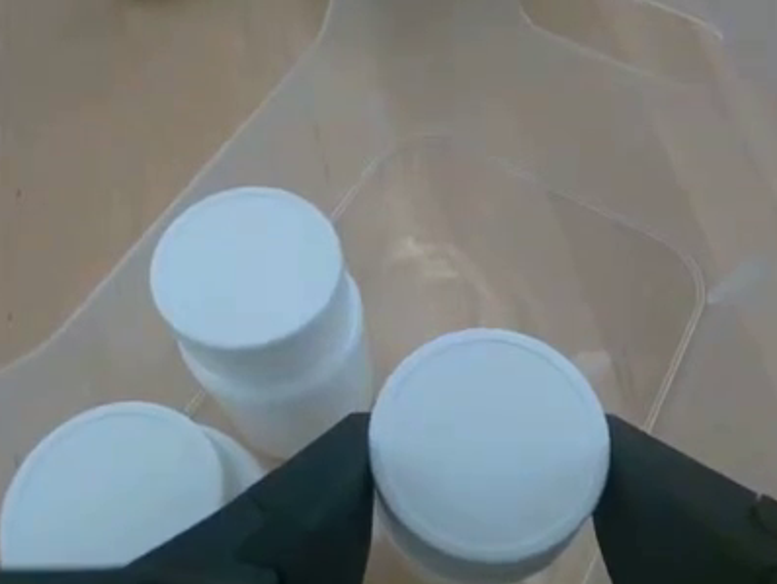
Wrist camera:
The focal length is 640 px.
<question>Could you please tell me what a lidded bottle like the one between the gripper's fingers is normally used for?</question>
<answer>It is normally used for storing things such as pills or supplements.</answer>
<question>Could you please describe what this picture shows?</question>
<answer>Three white containers with round lids are seen from above, one of them between dark gripper fingers, with a clear plastic sheet lying on a light brown surface.</answer>
